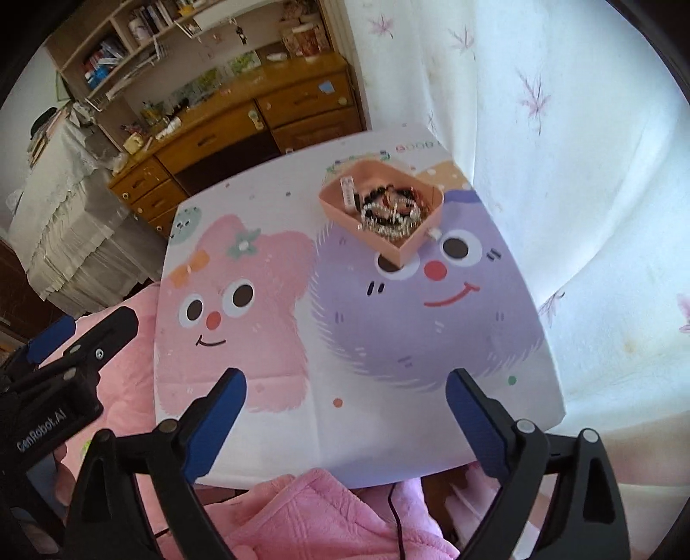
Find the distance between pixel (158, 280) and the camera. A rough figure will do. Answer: 127cm
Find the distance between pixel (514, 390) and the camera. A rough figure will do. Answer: 28cm
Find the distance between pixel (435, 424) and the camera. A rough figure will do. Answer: 29cm
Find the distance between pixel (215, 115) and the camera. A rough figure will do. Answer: 71cm
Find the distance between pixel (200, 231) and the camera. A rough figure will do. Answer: 51cm
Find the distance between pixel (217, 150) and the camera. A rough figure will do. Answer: 85cm
